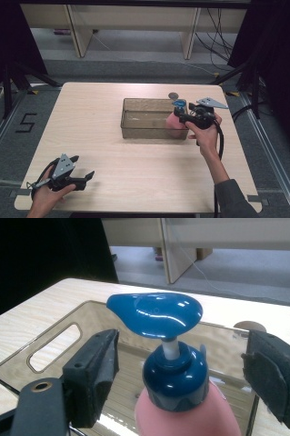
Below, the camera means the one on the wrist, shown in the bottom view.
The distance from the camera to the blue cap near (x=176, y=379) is 104 millimetres.
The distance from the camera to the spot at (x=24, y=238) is 1099 millimetres.
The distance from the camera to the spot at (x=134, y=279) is 2163 millimetres.
